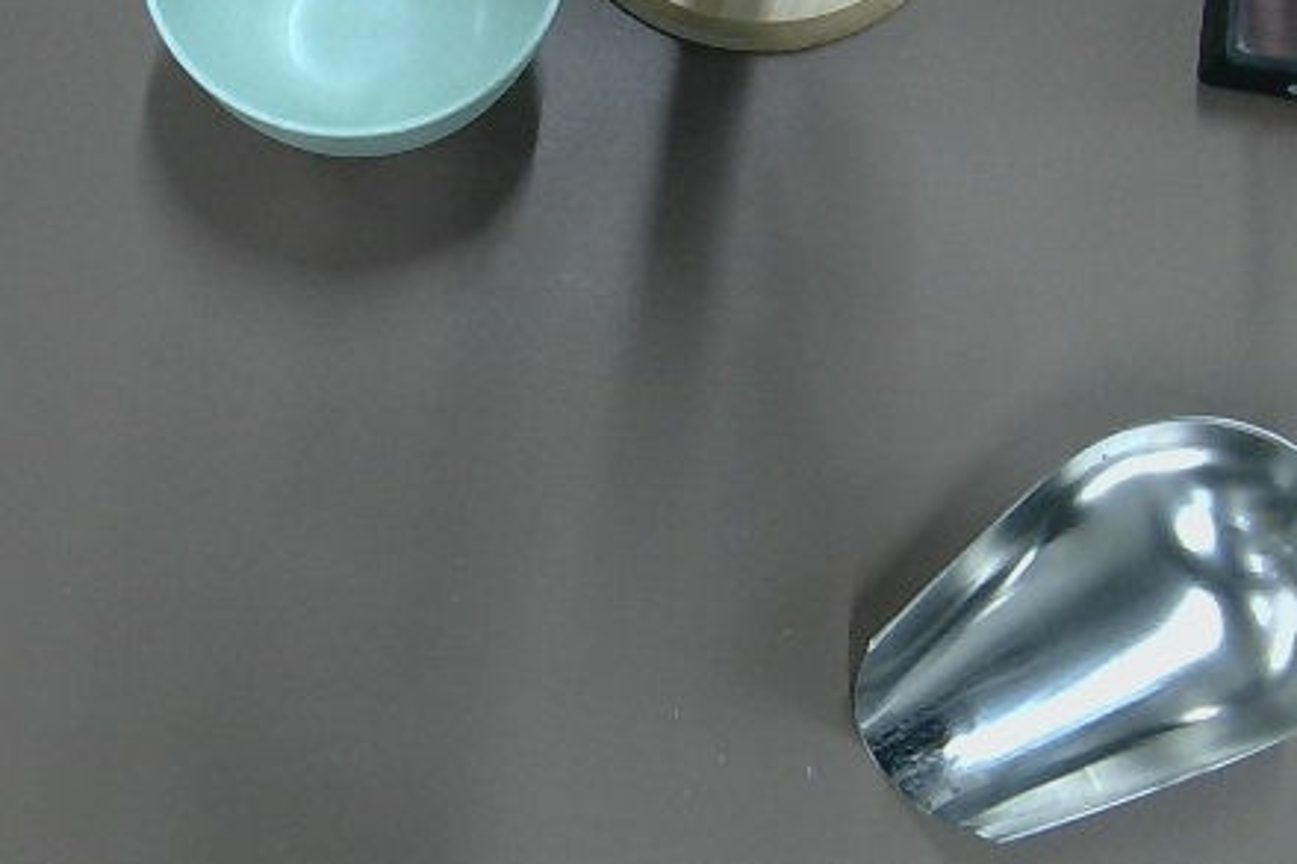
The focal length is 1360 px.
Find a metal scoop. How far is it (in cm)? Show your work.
Position in the image: (1165, 608)
Opposite edges: (1079, 455), (1198, 772)
Span in the image = √((1198 - 1079)² + (772 - 455)²) = 339 px
Real span ≈ 9.6 cm
Depth = focal length · real span / span in the image = 1360 · 9.6 / 339 = 38.5 cm
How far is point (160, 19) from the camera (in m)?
0.417
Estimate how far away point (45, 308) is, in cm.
46.1
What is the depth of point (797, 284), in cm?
45.5
